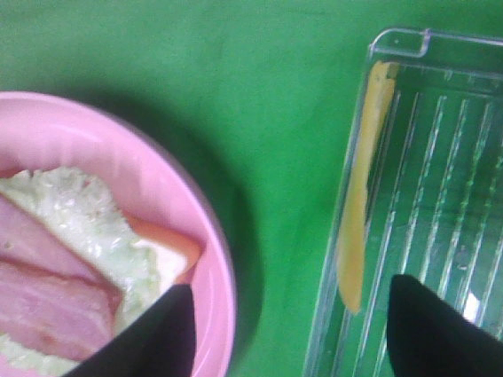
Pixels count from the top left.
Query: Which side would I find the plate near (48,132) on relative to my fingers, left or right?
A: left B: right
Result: A: left
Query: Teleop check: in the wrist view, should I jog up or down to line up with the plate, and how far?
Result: 0.020 m up.
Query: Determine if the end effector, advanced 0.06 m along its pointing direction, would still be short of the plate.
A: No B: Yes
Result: B: Yes
